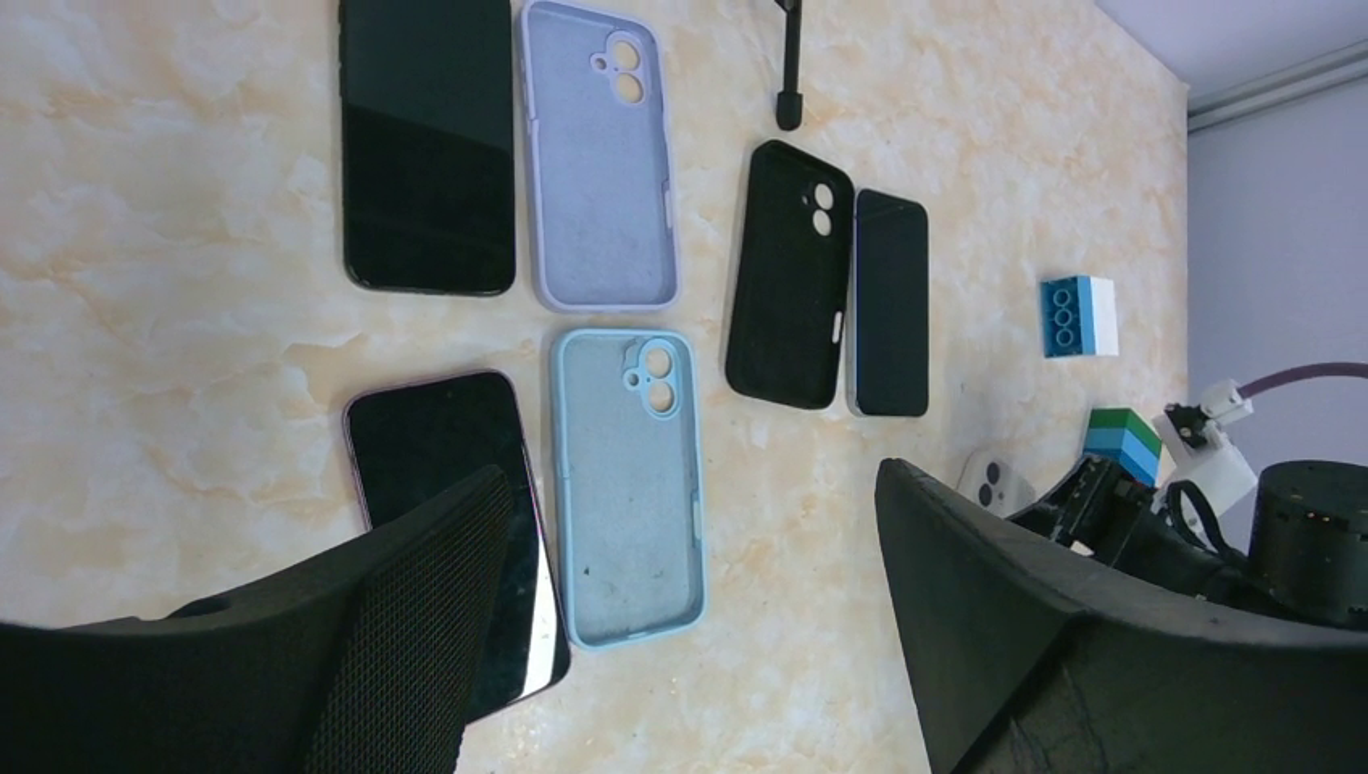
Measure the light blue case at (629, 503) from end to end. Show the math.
True size ≈ 15.3 cm
Edges: (622, 329), (636, 638)
Size in the image = √((636 − 622)² + (638 − 329)²) = 309 px
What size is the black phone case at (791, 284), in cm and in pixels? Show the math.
True size ≈ 15.3 cm
Edges: (776, 401), (808, 155)
Size in the image = √((808 − 776)² + (401 − 155)²) = 248 px
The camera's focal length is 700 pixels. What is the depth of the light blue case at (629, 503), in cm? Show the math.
Distance = focal length × true size / size in the image = 700 × 15.3 / 309 = 34.7 cm
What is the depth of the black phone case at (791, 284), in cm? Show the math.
Distance = focal length × true size / size in the image = 700 × 15.3 / 248 = 43.2 cm
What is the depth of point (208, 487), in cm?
25.4
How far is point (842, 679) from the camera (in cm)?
42.3
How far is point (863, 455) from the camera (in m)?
0.444
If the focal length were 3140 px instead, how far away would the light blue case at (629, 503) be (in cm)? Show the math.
Distance = focal length × true size / size in the image = 3140 × 15.3 / 309 = 155.5 cm
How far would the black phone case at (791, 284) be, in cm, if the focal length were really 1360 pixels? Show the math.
Distance = focal length × true size / size in the image = 1360 × 15.3 / 248 = 83.9 cm
